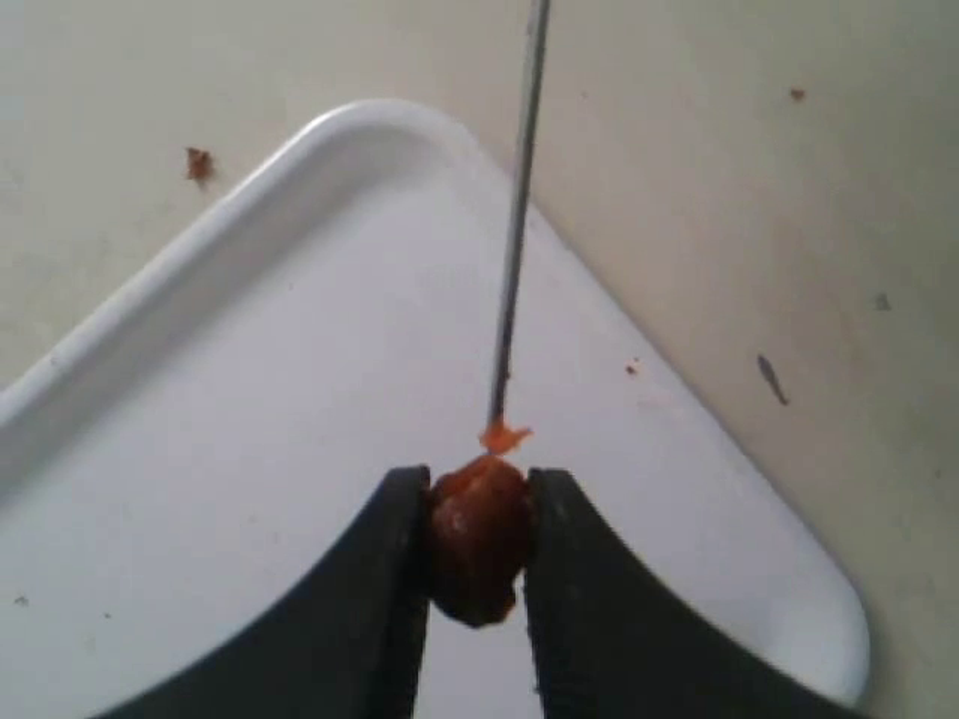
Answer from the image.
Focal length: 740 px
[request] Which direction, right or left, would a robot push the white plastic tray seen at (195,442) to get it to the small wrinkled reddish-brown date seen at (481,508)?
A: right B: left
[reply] A
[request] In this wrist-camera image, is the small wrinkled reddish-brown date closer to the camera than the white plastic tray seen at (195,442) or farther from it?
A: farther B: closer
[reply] B
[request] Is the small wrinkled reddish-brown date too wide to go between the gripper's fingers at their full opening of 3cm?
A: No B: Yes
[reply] A
